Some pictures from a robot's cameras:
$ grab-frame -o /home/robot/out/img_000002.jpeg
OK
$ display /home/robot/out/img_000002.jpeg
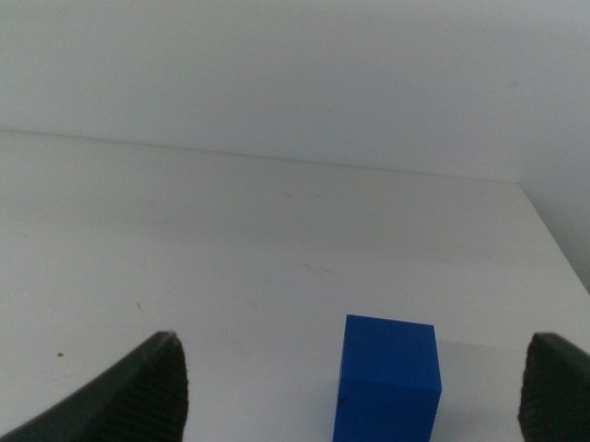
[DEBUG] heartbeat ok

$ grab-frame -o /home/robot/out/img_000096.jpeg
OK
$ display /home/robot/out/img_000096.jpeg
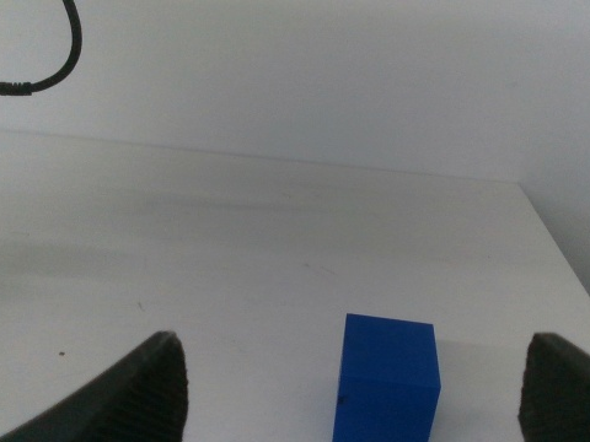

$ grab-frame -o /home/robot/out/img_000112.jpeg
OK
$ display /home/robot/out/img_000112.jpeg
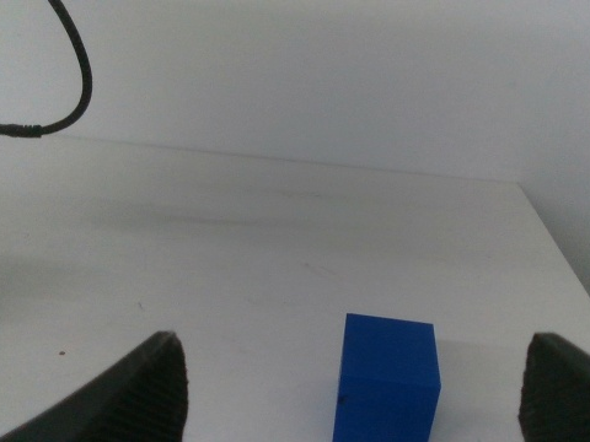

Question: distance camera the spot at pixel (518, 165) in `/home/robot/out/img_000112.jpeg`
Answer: Looking through the camera, the spot at pixel (518, 165) in `/home/robot/out/img_000112.jpeg` is about 0.632 metres away.

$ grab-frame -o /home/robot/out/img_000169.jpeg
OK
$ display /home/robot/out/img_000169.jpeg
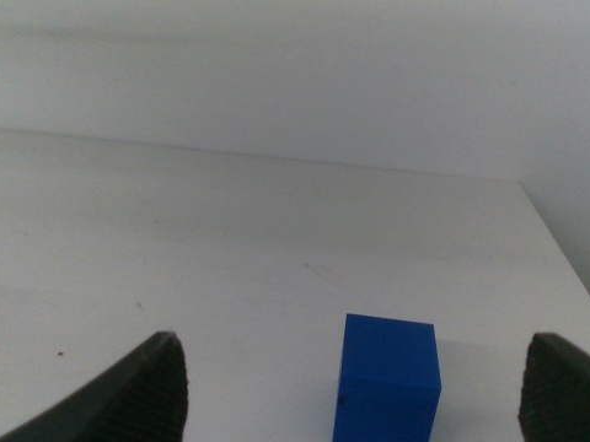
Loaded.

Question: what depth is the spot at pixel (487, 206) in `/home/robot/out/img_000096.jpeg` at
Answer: The distance between the lens and the spot at pixel (487, 206) in `/home/robot/out/img_000096.jpeg` is 0.576 metres.

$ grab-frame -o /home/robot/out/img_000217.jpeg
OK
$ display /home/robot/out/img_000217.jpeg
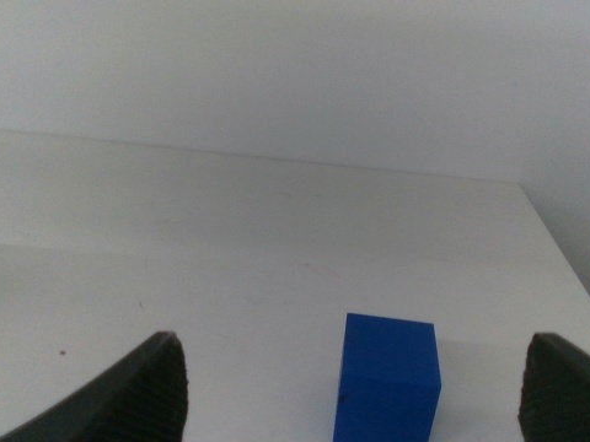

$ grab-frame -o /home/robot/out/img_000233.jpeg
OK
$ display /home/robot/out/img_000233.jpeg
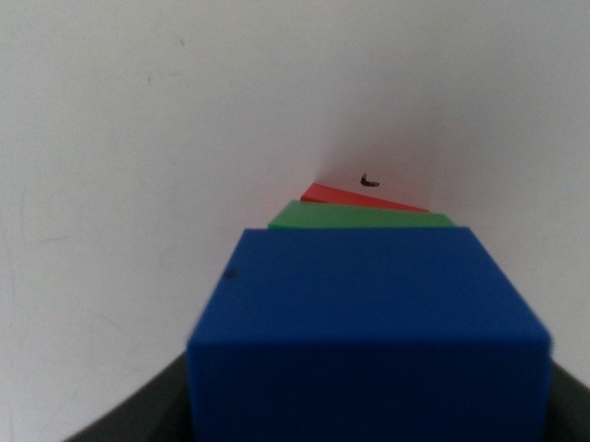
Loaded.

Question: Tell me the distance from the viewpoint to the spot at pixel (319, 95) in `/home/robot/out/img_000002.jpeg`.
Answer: The spot at pixel (319, 95) in `/home/robot/out/img_000002.jpeg` appears at a camera distance of 0.617 metres.

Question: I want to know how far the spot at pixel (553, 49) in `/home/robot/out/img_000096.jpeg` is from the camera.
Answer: The image puts the spot at pixel (553, 49) in `/home/robot/out/img_000096.jpeg` at a depth of 0.572 metres.

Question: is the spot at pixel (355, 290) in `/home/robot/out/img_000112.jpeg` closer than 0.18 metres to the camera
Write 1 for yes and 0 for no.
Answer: 0

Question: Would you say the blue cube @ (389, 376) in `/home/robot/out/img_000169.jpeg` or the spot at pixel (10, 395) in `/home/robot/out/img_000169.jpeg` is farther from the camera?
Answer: Seen from the camera, of the blue cube @ (389, 376) in `/home/robot/out/img_000169.jpeg` and the spot at pixel (10, 395) in `/home/robot/out/img_000169.jpeg` the further one is the spot at pixel (10, 395) in `/home/robot/out/img_000169.jpeg`.

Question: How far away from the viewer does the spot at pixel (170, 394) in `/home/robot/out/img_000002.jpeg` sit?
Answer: The image puts the spot at pixel (170, 394) in `/home/robot/out/img_000002.jpeg` at a depth of 0.108 metres.

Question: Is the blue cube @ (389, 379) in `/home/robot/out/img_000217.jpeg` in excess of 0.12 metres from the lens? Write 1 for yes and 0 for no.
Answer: 1

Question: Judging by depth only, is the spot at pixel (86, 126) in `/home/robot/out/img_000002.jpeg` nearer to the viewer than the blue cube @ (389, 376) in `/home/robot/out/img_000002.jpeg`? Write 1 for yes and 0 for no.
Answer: 0

